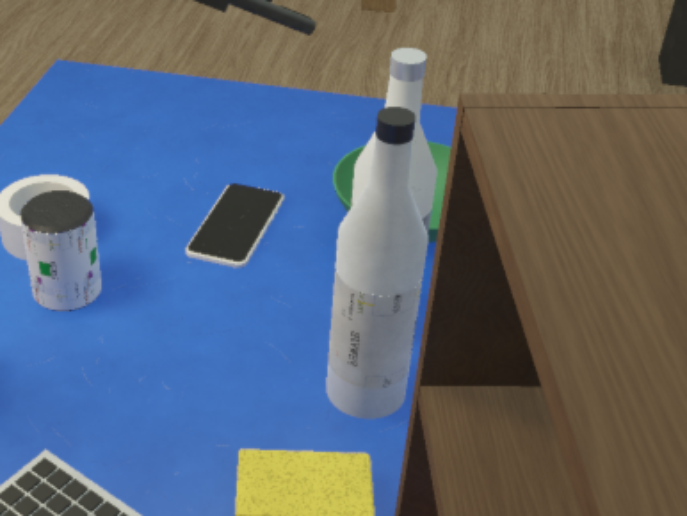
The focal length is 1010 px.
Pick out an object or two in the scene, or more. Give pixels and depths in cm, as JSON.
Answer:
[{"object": "bottle", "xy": [378, 280], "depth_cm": 85.0}, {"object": "sponge", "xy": [305, 495], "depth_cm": 84.1}, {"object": "phone", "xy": [235, 225], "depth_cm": 116.8}]

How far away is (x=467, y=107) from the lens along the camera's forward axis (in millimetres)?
423

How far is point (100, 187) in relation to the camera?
4.022ft

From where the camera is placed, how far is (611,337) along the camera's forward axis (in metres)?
0.32

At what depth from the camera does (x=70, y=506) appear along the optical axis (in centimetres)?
82.5

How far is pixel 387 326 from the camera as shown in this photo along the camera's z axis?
34.72 inches

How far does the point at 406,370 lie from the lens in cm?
94.1

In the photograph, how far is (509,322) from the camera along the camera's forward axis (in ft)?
1.63

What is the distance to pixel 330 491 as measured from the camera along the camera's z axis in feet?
2.78
